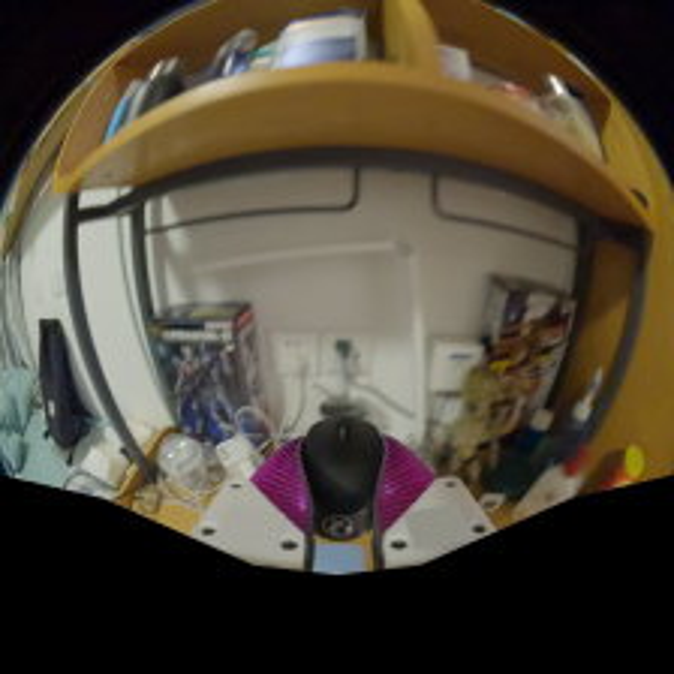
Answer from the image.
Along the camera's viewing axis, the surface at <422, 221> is 0.375 m out.
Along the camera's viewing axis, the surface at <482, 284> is 0.407 m out.
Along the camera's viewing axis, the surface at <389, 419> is 0.531 m out.
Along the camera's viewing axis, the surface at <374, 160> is 0.229 m out.
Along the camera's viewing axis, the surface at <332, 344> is 0.463 m out.
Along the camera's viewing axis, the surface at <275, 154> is 0.230 m out.
